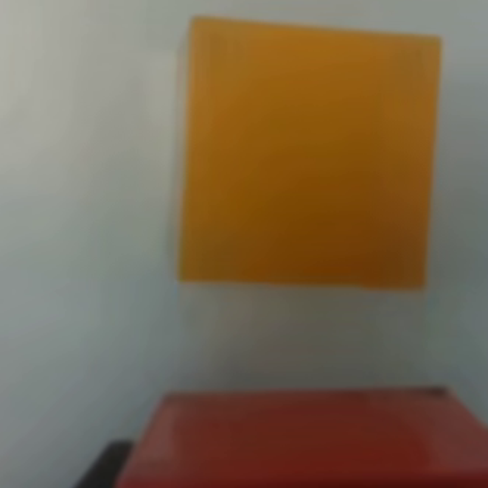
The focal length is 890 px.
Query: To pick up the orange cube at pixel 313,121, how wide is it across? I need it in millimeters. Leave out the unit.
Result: 40
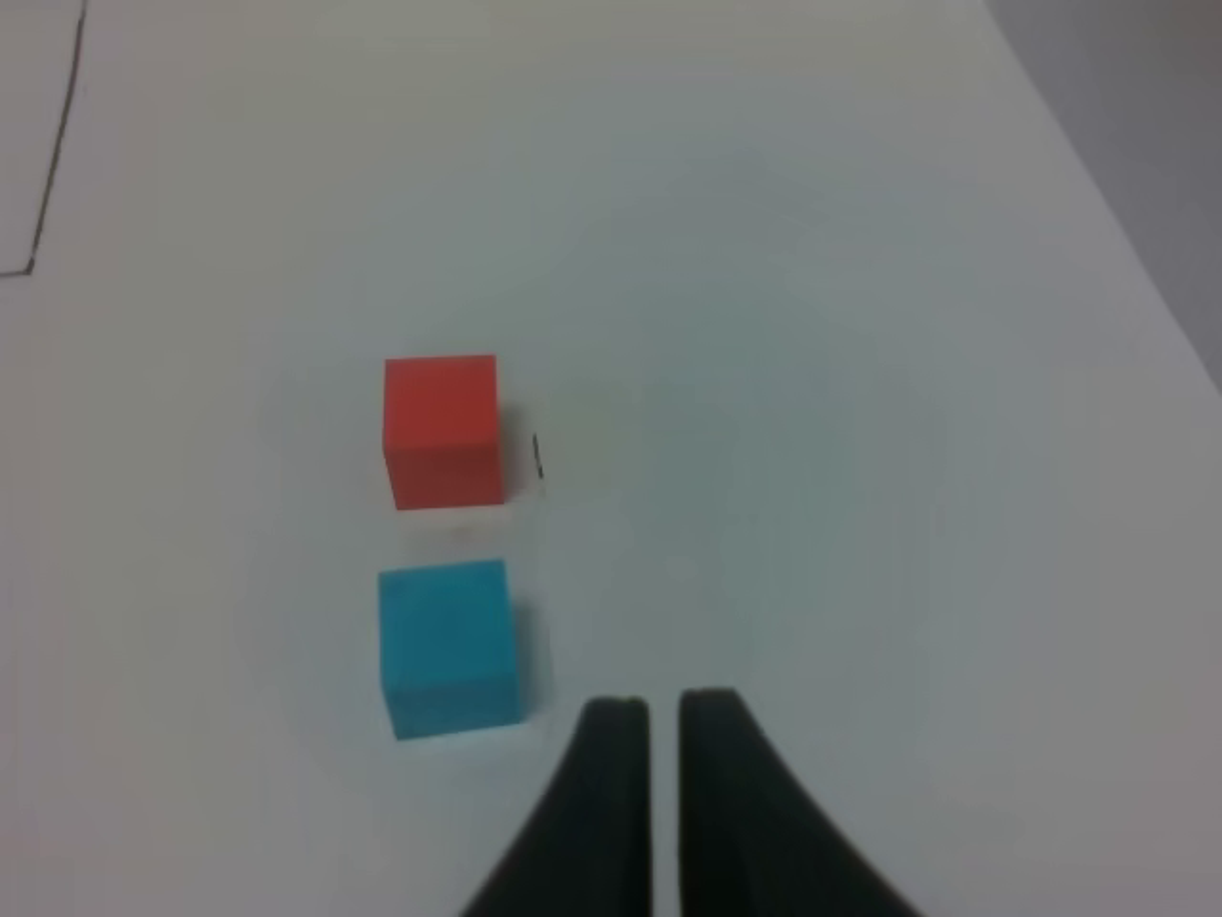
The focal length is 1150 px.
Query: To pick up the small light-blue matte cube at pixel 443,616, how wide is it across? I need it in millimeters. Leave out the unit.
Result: 40
